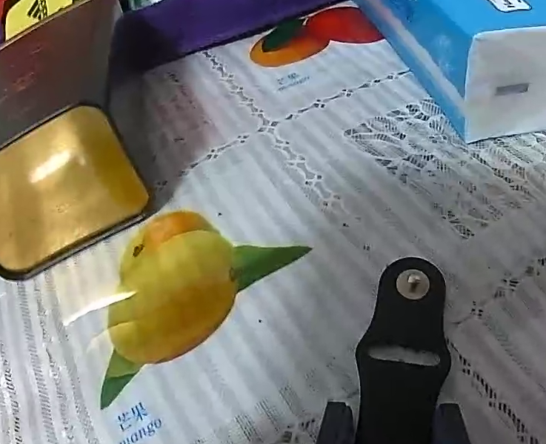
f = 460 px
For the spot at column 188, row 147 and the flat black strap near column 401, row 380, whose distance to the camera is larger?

The spot at column 188, row 147 is the more distant one.

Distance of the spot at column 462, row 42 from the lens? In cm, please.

About 14 cm from the camera.

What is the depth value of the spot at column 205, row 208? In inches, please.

7 in or so.

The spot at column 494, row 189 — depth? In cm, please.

I'd say 16 cm.

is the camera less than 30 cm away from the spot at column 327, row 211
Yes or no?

Yes

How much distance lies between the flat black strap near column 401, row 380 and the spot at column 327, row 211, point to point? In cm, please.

I'd say 7 cm.

